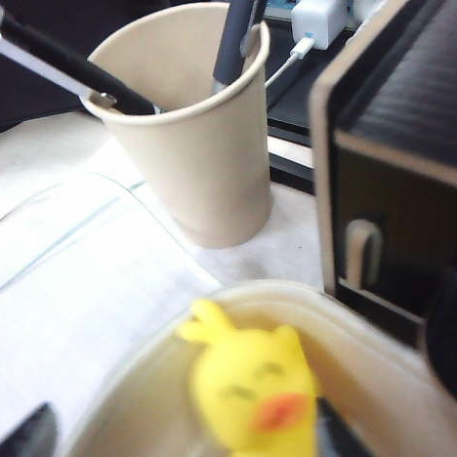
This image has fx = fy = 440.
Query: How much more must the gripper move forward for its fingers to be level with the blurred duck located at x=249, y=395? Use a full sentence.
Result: Only counting the approach direction, the blurred duck located at x=249, y=395 is forward of the fingertip plane by 2.6 cm.
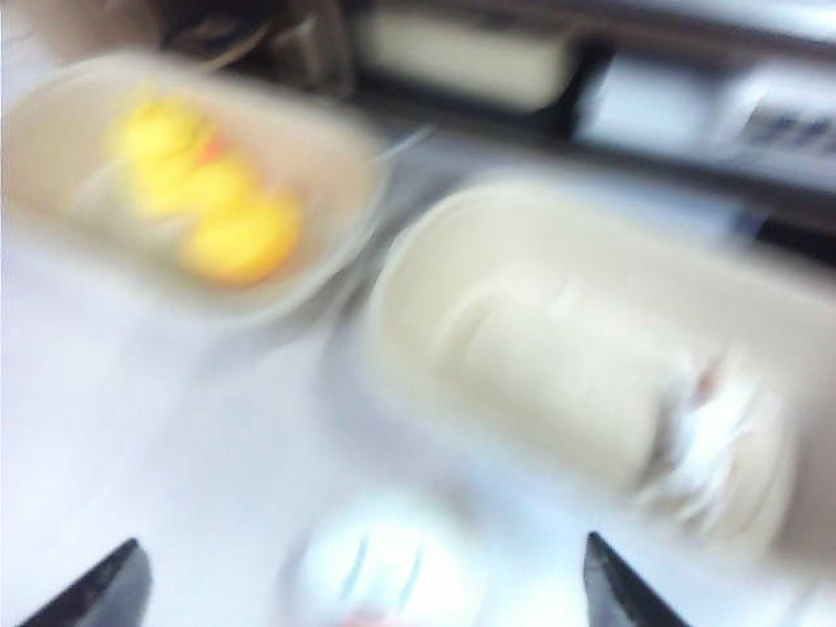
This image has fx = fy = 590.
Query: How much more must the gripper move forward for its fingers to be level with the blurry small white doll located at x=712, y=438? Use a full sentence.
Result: Only counting the approach direction, the blurry small white doll located at x=712, y=438 is forward of the fingertip plane by 10.7 cm.
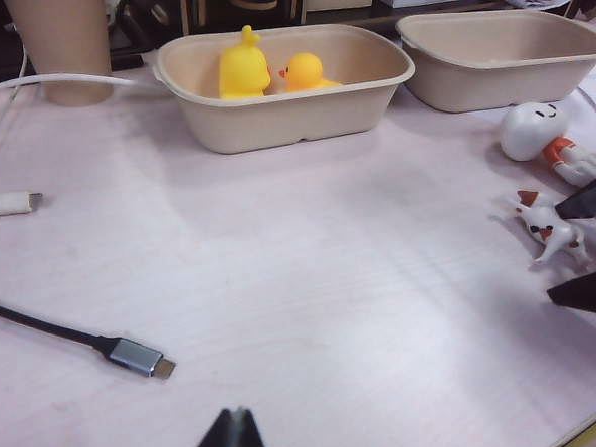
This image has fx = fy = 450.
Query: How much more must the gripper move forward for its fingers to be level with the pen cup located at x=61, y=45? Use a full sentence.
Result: Only counting the approach direction, the pen cup located at x=61, y=45 is forward of the fingertip plane by 28.7 cm.
